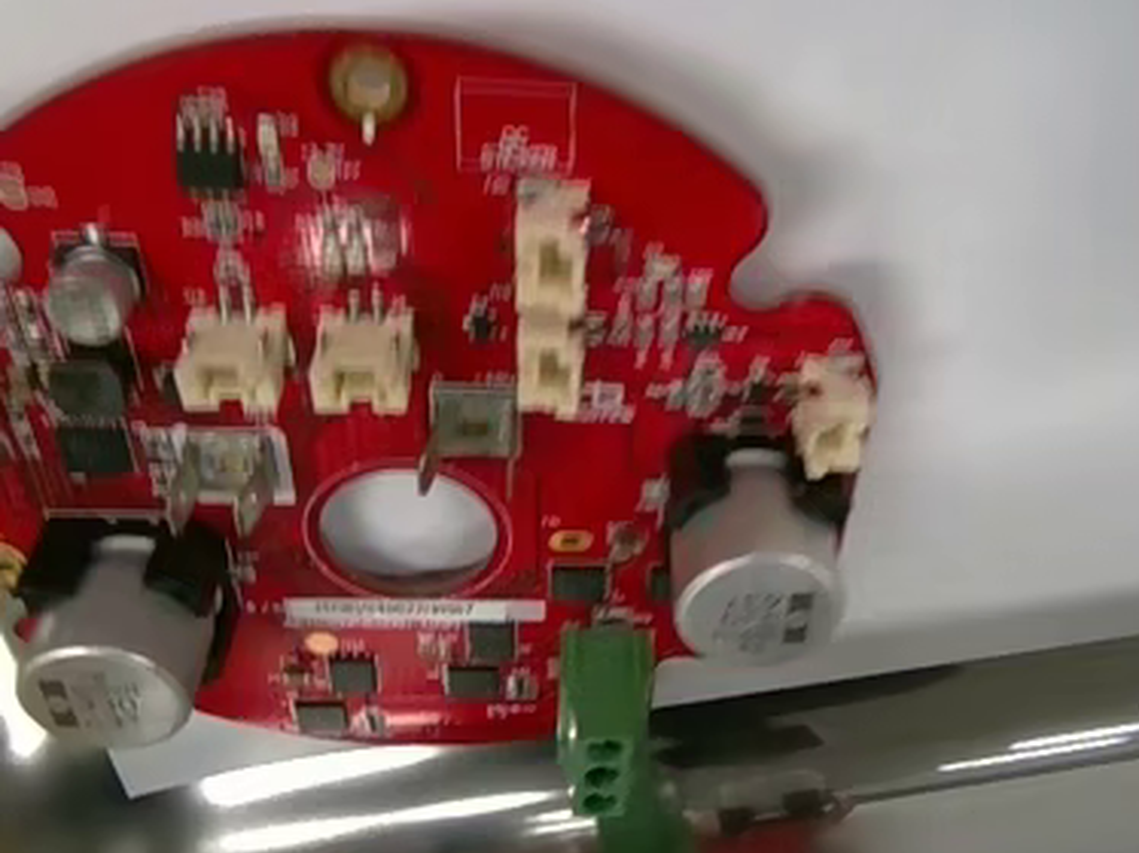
i need the depth for the red circuit board @ (433,211)
Answer:
3.9 inches.
i need the depth for the green connector @ (601,683)
Answer:
5.2 inches.
Teleop here, how wide is the green connector @ (601,683) so I can set the jaws?
Answer:
0.4 inches.
Tell me the actual length of the green connector @ (601,683).
Answer:
0.9 inches.
